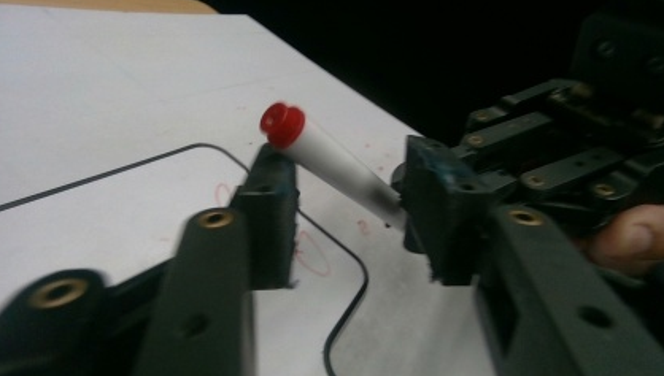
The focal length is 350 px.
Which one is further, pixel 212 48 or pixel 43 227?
pixel 212 48

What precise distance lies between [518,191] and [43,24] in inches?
15.01

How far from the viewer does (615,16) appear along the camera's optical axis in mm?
145

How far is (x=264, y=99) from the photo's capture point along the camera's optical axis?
1.202 ft

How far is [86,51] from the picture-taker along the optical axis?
0.288 meters

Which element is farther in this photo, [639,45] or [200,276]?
[639,45]

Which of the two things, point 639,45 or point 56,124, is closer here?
point 639,45

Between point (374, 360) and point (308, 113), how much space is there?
0.270 metres

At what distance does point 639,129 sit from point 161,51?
379mm

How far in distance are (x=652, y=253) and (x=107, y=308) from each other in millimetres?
163

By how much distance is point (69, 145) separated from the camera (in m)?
0.209

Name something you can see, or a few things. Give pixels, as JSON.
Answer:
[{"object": "marker", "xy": [337, 159]}]

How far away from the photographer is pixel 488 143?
0.494 ft

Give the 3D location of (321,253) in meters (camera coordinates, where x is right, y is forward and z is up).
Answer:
(-0.007, 0.231, -0.044)

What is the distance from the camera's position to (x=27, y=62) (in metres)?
0.248

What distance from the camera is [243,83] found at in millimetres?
372

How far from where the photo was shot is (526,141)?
15.7 cm

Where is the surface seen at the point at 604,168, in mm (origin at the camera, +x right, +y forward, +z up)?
(107, 134, 8)
